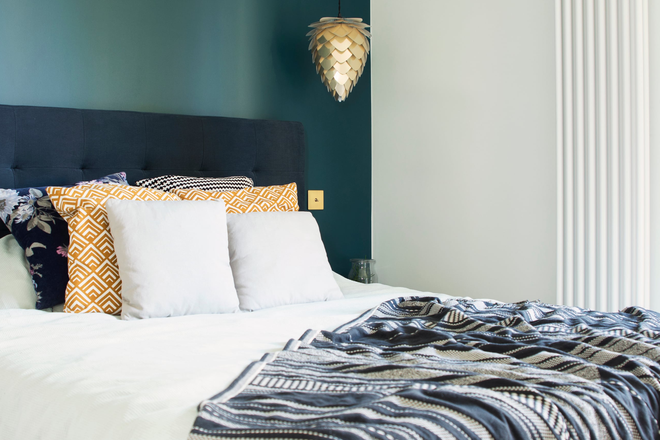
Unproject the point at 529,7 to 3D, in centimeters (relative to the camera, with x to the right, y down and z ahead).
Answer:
(84, -90, 337)

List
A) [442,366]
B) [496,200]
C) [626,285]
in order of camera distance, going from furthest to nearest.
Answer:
[496,200] → [626,285] → [442,366]

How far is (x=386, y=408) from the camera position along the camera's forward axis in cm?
126

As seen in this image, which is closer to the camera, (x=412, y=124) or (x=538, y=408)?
(x=538, y=408)

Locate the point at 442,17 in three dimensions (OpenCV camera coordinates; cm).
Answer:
(53, -95, 373)

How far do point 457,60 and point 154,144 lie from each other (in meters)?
1.45

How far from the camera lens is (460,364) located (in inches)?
63.2

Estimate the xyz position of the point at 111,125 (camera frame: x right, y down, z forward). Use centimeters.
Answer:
(-85, -37, 306)

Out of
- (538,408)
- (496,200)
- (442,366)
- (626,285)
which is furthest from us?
(496,200)

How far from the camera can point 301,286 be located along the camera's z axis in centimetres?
264

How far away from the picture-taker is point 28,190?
8.63 feet

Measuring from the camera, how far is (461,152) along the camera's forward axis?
366cm

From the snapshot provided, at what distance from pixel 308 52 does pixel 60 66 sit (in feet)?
4.08

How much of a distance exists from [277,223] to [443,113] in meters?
1.35

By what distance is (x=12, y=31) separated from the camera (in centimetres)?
293

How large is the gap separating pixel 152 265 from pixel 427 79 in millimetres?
1965

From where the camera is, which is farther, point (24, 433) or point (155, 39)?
point (155, 39)

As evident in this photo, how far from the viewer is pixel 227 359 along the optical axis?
1.73 metres

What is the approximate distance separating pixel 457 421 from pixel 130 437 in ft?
1.71

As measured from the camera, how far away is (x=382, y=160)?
4067 mm

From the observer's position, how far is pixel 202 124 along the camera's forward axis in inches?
131

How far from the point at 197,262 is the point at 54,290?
1.49 feet

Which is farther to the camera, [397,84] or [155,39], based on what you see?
[397,84]
